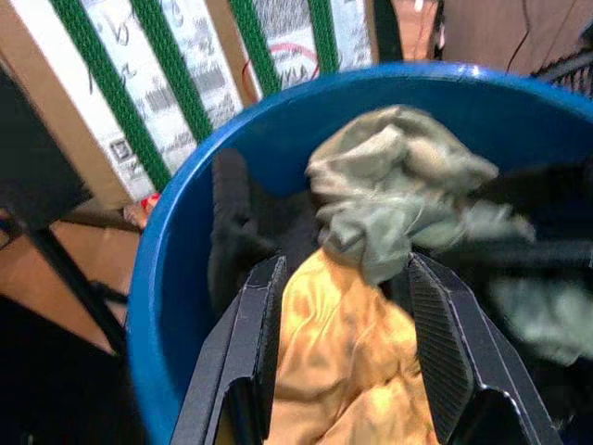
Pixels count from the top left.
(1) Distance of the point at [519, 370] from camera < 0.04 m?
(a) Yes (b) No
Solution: (b) No
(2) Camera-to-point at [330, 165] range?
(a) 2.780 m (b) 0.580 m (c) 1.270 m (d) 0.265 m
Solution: (d) 0.265 m
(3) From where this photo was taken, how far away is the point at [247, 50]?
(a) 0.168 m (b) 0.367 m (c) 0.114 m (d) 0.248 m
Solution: (d) 0.248 m
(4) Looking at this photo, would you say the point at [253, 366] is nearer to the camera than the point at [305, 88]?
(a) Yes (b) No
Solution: (a) Yes
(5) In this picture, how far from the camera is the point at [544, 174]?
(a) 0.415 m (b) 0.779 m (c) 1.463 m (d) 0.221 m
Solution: (d) 0.221 m
